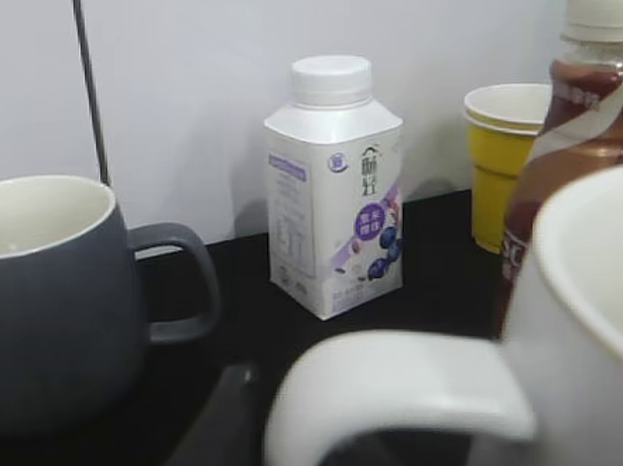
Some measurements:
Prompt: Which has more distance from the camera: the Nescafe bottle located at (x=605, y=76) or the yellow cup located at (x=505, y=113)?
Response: The yellow cup.

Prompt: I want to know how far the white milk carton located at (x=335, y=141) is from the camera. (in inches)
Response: 12.5 in.

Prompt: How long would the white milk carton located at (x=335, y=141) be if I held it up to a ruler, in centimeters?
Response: 12.8 cm.

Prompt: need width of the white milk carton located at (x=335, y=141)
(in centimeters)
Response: 6.6 cm.

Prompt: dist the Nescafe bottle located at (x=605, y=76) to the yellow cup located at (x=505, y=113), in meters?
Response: 0.147 m.

